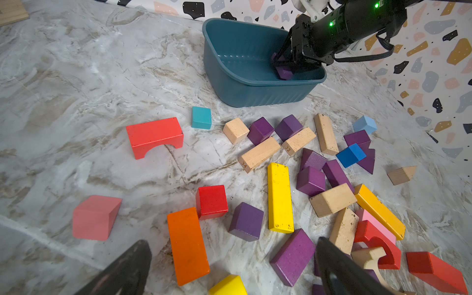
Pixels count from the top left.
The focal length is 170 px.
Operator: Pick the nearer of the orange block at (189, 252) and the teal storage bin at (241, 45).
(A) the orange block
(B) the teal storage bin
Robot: (A) the orange block
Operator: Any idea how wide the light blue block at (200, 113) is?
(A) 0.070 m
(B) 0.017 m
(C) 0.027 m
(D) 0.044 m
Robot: (C) 0.027 m
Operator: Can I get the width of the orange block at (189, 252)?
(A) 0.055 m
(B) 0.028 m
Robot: (B) 0.028 m
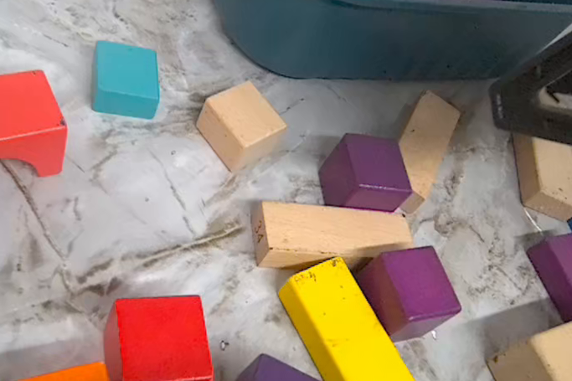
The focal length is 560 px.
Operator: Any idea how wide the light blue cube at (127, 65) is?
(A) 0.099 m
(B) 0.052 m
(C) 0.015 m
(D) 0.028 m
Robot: (D) 0.028 m
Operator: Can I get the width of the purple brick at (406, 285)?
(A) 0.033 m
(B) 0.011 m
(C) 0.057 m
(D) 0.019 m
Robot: (A) 0.033 m
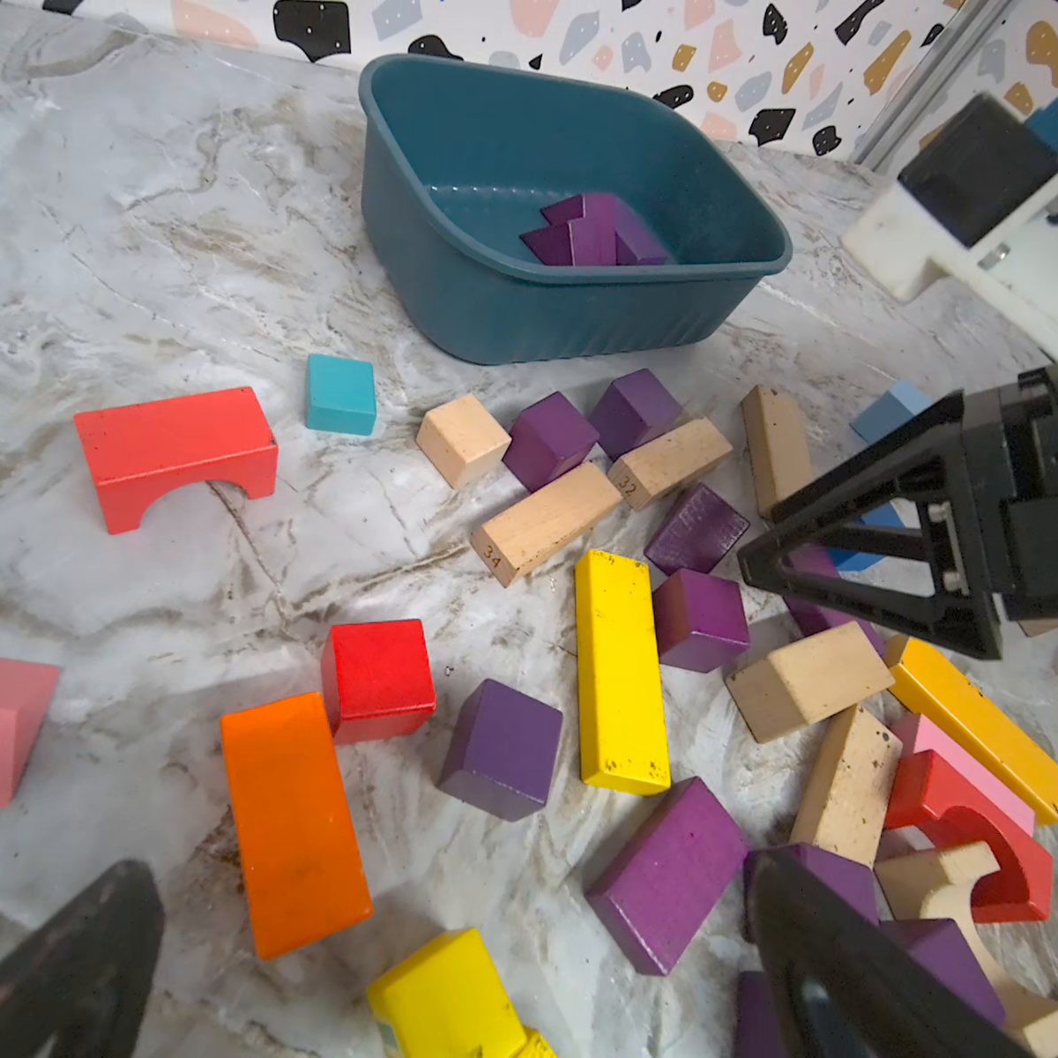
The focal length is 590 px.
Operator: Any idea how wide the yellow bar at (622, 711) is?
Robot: 0.032 m.
